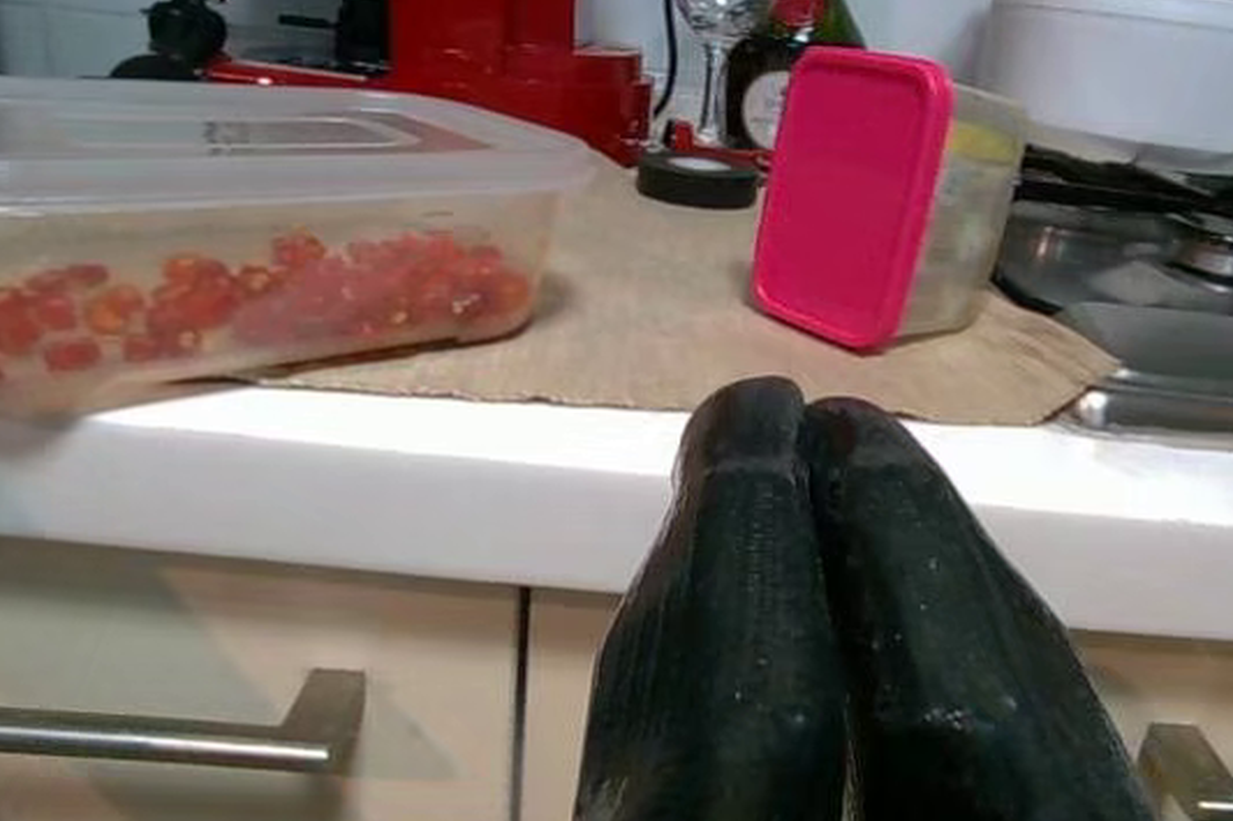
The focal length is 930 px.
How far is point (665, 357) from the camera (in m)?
0.285
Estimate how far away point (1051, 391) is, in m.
0.284
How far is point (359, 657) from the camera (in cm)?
25.6
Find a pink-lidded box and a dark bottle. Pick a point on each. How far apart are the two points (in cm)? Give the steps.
Pink-lidded box: at (894, 172), depth ~ 29.4 cm
Dark bottle: at (813, 12), depth ~ 62.2 cm
Offset across the image ~ 17.2 cm
Depth offset = 62.2 - 29.4 = 32.8 cm
Straight-line distance = sqrt(offset across the image**2 + depth offset**2) = sqrt(17.2**2 + 32.8**2) = 37.0 cm
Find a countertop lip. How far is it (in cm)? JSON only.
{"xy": [1204, 542], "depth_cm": 23.4}
